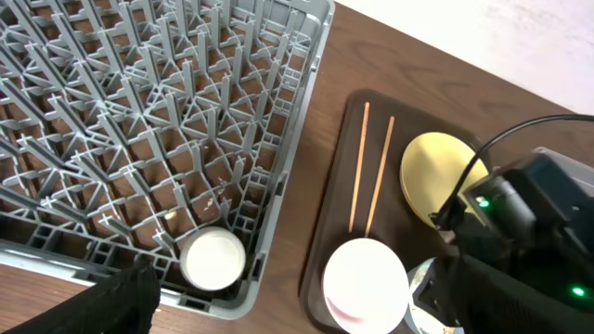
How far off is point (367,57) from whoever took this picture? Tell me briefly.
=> Point (367,57) sits 59.8 centimeters from the camera.
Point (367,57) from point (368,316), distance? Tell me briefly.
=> The Euclidean distance from point (367,57) to point (368,316) measures 46.6 centimeters.
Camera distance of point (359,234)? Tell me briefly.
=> Judging by eye, point (359,234) is 45.6 centimeters from the camera.
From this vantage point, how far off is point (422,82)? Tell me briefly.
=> The distance from the camera to point (422,82) is 61.2 centimeters.
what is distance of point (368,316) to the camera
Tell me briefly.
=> From the lens, point (368,316) is about 39.4 centimeters away.
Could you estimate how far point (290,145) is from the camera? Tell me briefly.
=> Point (290,145) is at a depth of 39.0 centimeters.
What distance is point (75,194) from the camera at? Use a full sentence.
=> The estimated depth of point (75,194) from the camera is 36.3 centimeters.
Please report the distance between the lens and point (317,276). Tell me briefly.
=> The camera depth at point (317,276) is 41.6 centimeters.
